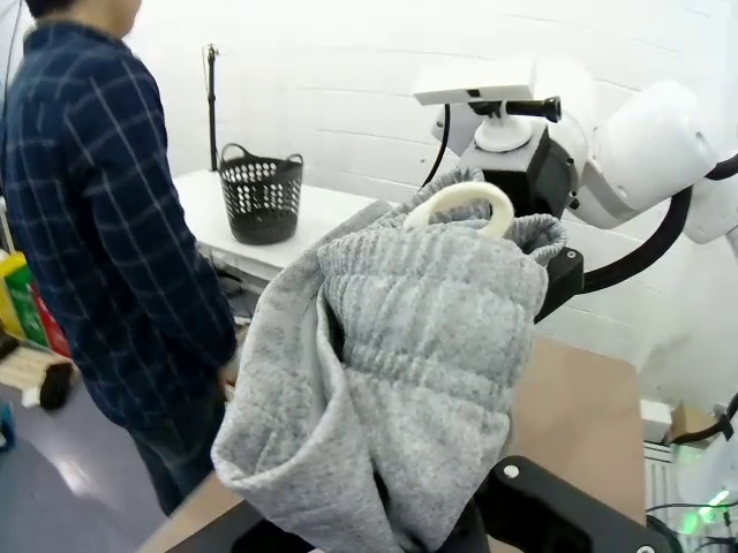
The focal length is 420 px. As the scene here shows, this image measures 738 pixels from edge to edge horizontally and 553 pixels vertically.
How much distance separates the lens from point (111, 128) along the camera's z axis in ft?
1.168

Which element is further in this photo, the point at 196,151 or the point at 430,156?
the point at 196,151

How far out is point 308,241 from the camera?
109.9cm

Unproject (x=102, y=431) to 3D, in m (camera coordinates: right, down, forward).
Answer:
(-1.143, 0.644, 1.462)

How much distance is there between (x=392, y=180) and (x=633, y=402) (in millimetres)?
1349

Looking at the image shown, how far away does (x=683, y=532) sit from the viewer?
0.509m

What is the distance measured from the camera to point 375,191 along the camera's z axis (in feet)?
5.914

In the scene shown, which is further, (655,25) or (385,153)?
(385,153)

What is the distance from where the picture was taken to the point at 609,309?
1603mm

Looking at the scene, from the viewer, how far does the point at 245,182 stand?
0.979 metres

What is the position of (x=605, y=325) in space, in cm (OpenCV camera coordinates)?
(106.1, 19.3, 164.0)

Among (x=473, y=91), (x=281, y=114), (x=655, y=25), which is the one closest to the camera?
(x=473, y=91)

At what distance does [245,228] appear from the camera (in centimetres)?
105.3

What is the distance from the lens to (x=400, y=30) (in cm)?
146.9

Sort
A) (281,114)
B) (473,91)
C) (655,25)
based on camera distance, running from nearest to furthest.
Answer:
1. (473,91)
2. (655,25)
3. (281,114)

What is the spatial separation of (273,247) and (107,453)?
118.7cm

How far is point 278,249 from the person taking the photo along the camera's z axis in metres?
1.050

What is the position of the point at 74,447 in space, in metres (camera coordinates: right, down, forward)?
(-1.244, 0.703, 1.360)

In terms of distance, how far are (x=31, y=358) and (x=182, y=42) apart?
1962mm

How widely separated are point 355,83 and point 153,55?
1382 millimetres

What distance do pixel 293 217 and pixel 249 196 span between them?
13.2 centimetres

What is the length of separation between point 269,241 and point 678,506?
3.696ft
